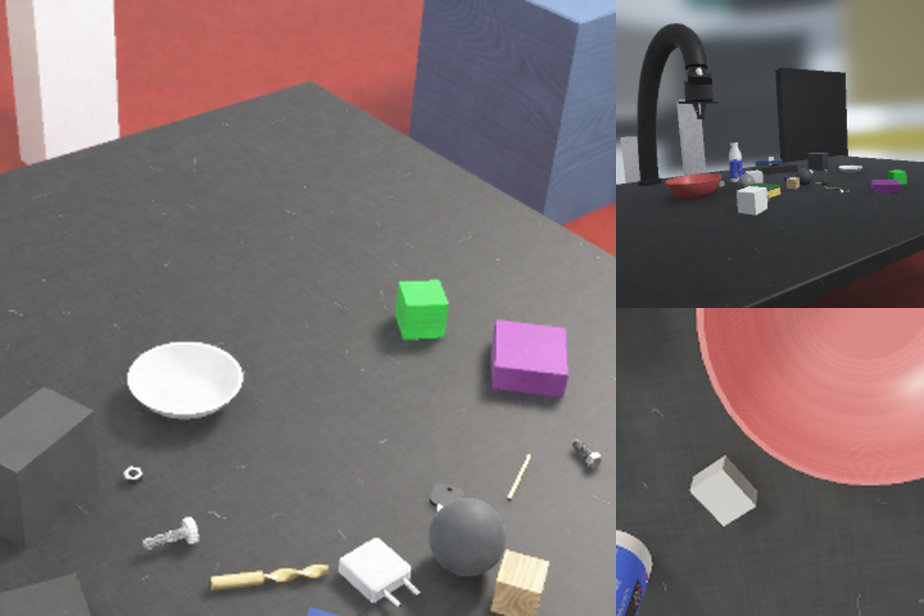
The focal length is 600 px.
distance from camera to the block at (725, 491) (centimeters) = 37.3
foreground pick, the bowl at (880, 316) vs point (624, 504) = bowl at (880, 316)
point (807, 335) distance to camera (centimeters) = 33.7
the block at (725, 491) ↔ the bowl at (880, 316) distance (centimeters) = 13.7
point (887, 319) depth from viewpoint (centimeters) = 33.2
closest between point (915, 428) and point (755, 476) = point (915, 428)
